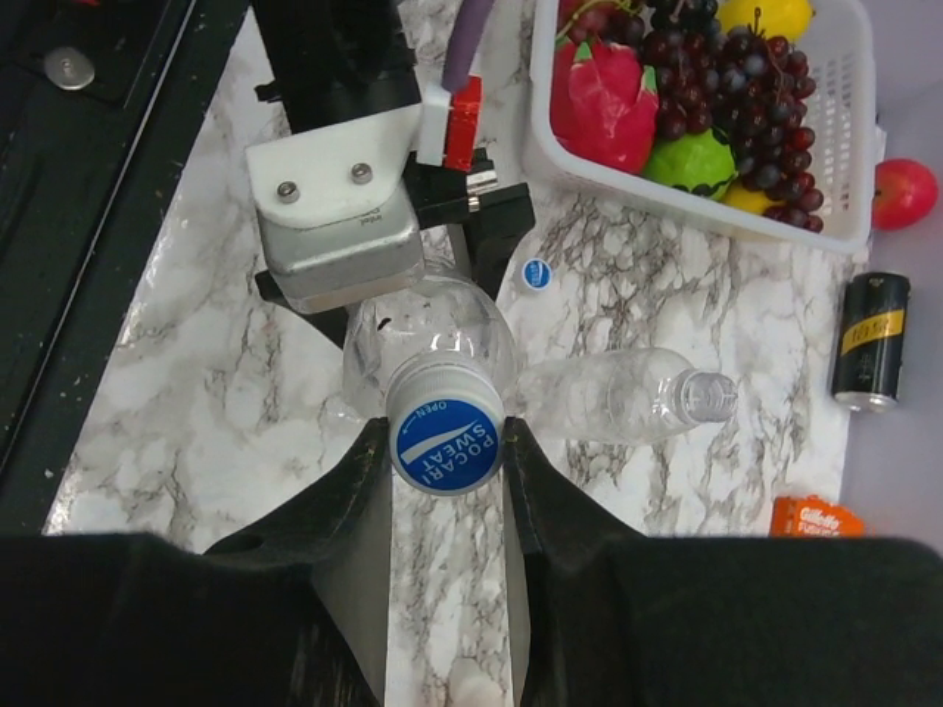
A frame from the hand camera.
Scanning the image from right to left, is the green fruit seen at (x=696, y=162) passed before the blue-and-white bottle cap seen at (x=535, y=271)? yes
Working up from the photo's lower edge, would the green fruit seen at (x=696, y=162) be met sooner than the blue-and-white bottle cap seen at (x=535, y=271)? no
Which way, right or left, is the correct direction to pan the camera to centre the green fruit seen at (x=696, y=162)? right
